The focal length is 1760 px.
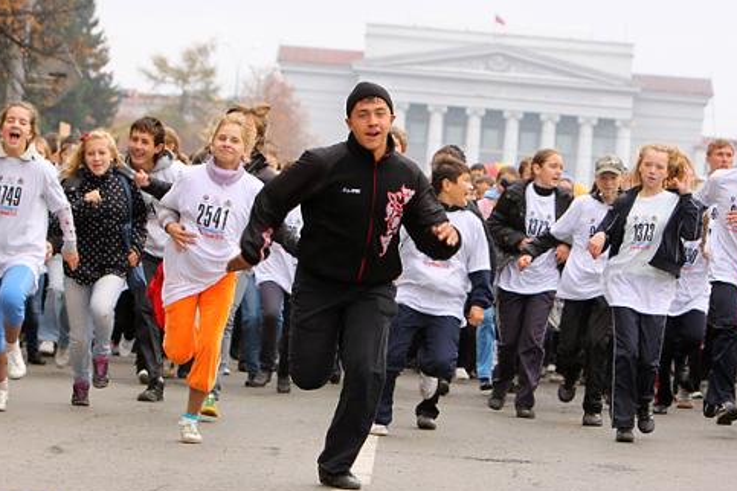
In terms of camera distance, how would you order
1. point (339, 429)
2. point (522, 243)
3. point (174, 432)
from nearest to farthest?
point (339, 429)
point (174, 432)
point (522, 243)

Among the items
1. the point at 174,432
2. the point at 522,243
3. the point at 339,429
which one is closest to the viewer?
the point at 339,429

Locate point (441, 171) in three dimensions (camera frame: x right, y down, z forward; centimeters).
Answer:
(50, -50, 1191)

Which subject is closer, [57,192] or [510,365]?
[57,192]

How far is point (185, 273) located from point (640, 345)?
3285mm

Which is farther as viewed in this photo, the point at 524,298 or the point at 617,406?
the point at 524,298

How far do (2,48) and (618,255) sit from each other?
16.0 m

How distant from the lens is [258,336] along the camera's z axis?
52.0 feet

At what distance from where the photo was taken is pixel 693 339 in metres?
14.5

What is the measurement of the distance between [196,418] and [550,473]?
2.04 meters

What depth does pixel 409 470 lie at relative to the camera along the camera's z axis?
371 inches

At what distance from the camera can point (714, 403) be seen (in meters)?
13.1

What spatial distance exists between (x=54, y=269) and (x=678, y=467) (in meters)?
7.33

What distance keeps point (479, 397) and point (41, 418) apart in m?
5.63

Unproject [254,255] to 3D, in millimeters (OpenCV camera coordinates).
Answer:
(-543, 47, 8356)

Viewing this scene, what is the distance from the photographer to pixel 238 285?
14.1m

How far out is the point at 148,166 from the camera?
13.0m

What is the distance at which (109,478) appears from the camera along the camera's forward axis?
27.4 ft

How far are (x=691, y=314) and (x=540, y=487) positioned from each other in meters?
5.69

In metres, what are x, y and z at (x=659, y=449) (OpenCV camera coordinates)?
(1.90, 1.33, 11.50)

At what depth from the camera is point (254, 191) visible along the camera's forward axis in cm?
1080

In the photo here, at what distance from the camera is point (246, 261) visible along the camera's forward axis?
8.41 meters

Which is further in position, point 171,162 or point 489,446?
point 171,162
